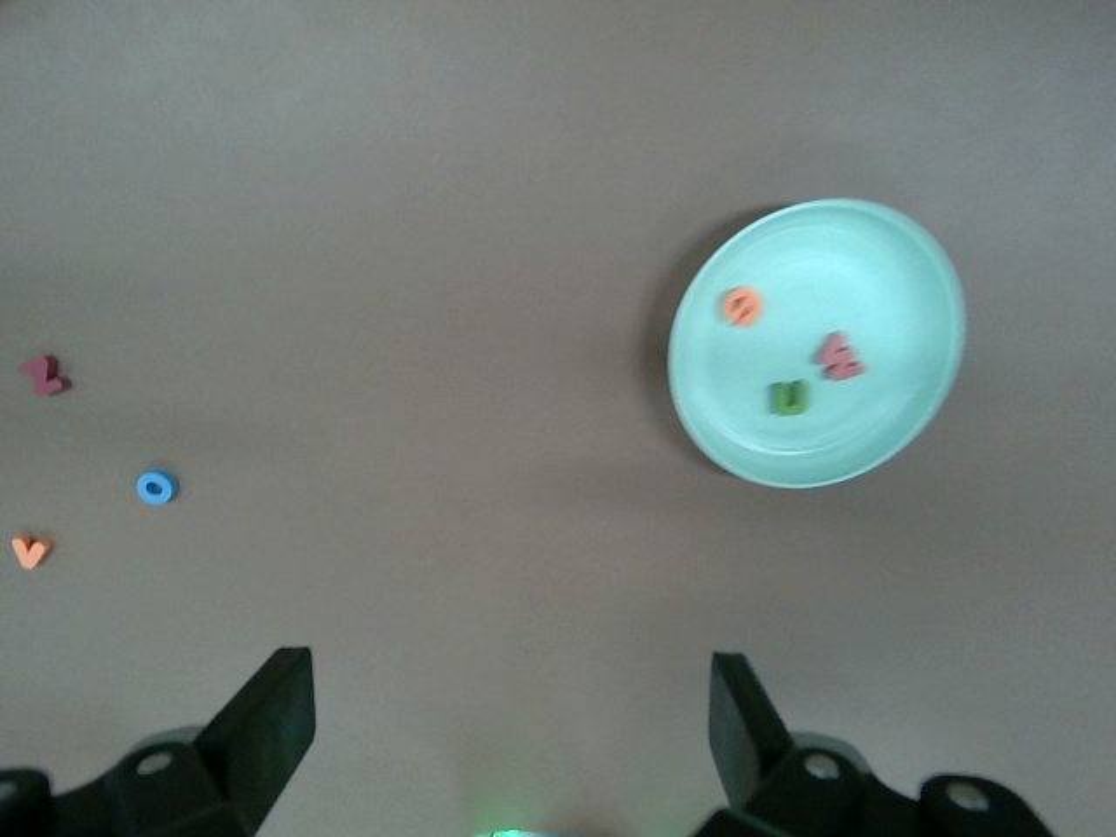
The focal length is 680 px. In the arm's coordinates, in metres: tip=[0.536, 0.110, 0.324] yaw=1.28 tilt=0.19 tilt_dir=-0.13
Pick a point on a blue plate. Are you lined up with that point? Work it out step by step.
Blue plate: pixel (820, 330)
Going straight down, the gripper lands at: (526, 367)
Offset right in the image ≈ 0.204 m
Offset up in the image ≈ 0.023 m
Image right, in the arm's axes = (cos(yaw), sin(yaw)) = (cos(1.28), sin(1.28)) = (0.287, 0.958)
Image up, in the arm's axes = (-sin(yaw), cos(yaw)) = (-0.958, 0.287)
Move = offset right × image right + offset up × image up = 0.204 × (0.287, 0.958) + 0.023 × (-0.958, 0.287) = (0.037, 0.202) m
Goal = tip + move = (0.536, 0.110) + (0.037, 0.202) = (0.573, 0.312) m
Length of the move = √(0.037² + 0.202²) = 0.205 m
Lined up (within 0.02 m)? 0.205 ≥ 0.02, so no
